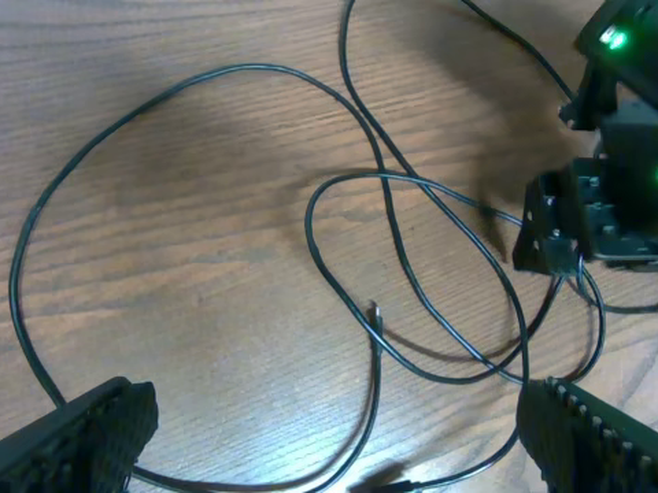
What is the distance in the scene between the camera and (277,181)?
1.101 feet

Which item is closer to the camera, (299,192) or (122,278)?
(122,278)

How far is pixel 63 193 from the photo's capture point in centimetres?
30.4

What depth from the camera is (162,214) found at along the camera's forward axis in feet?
1.028

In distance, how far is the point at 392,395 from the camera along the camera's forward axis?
1.037 ft

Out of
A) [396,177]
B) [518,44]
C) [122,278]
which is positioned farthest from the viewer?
[518,44]

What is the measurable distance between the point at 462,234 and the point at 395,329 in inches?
3.77

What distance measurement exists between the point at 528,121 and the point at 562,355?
0.205 metres

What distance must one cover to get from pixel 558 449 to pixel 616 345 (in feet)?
1.158

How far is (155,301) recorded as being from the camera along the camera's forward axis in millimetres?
300

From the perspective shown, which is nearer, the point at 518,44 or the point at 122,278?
the point at 122,278

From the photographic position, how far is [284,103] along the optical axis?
0.351 meters

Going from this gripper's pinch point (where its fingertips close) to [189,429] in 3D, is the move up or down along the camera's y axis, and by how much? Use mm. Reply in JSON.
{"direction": "down", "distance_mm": 83}

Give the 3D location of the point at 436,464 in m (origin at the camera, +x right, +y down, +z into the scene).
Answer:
(0.076, 0.154, 0.311)

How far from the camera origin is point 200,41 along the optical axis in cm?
34.9

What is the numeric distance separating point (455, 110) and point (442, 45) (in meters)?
0.064

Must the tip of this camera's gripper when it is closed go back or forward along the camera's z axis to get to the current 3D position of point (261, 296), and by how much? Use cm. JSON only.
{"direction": "forward", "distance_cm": 21.9}

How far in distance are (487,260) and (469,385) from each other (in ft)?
0.324

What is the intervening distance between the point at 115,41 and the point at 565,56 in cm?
39.8

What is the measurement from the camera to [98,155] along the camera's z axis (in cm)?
31.4

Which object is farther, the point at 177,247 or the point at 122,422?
the point at 177,247

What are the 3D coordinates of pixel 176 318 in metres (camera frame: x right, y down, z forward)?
(-0.102, 0.048, 0.300)

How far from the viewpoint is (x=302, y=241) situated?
32.9cm

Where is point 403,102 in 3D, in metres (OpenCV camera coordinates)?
(0.063, -0.122, 0.373)

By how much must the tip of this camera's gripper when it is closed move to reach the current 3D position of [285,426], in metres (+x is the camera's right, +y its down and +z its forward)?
(-0.030, 0.087, 0.203)

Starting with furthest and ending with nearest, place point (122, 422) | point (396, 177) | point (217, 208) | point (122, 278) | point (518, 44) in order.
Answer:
point (518, 44) → point (396, 177) → point (217, 208) → point (122, 278) → point (122, 422)

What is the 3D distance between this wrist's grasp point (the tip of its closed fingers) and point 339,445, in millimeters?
230
